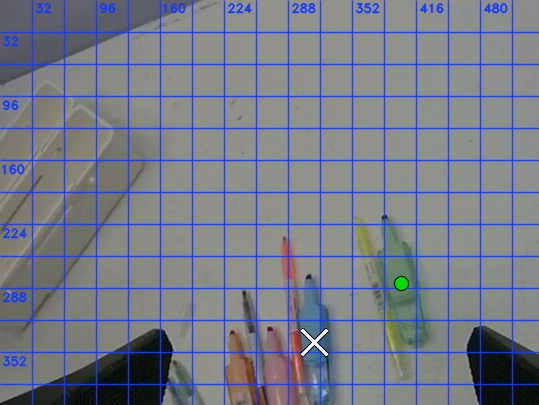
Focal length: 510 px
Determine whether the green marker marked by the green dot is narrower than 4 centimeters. Yes.
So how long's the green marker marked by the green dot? 11 centimeters.
